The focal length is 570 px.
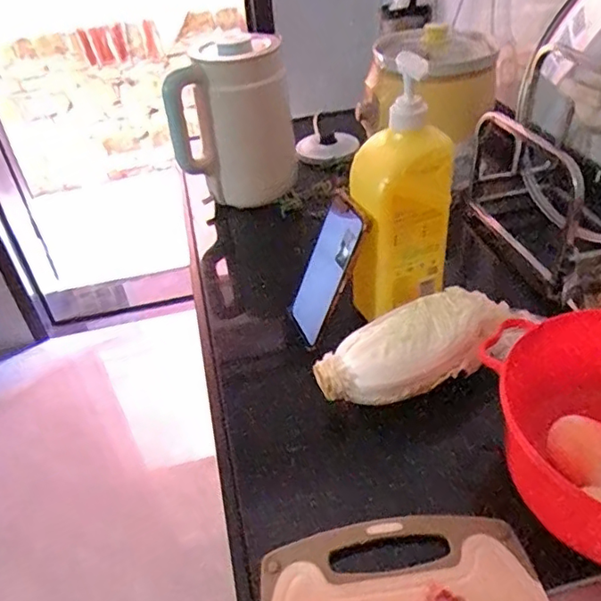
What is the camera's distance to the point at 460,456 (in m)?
0.584

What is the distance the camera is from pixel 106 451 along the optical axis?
1.617m

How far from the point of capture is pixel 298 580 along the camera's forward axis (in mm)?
425

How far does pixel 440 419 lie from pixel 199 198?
0.509m

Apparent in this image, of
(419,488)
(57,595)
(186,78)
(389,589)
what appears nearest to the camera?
(389,589)

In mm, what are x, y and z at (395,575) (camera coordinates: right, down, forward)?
(71, 204, 424)

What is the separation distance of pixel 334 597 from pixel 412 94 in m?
0.418

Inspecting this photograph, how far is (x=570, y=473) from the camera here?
0.444 metres

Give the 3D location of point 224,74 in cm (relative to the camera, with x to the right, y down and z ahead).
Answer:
(-10.4, -30.9, 78.1)

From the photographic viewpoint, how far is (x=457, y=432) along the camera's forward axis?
23.35 inches

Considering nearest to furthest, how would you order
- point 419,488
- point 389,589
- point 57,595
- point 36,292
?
point 389,589 < point 419,488 < point 57,595 < point 36,292

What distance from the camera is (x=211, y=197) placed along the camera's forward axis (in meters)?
0.896

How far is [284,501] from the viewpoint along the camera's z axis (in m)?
0.565

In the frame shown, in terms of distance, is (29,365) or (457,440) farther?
(29,365)

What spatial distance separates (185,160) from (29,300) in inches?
60.31

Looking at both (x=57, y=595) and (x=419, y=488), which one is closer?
(x=419, y=488)

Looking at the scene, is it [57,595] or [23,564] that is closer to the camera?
[57,595]

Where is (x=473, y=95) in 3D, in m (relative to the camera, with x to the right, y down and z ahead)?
(0.279, -0.329, 0.920)

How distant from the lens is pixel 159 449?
1.945 meters

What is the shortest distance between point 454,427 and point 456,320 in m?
0.131

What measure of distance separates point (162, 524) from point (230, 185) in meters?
0.963

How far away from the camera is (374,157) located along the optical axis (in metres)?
0.550

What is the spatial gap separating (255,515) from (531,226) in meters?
0.585
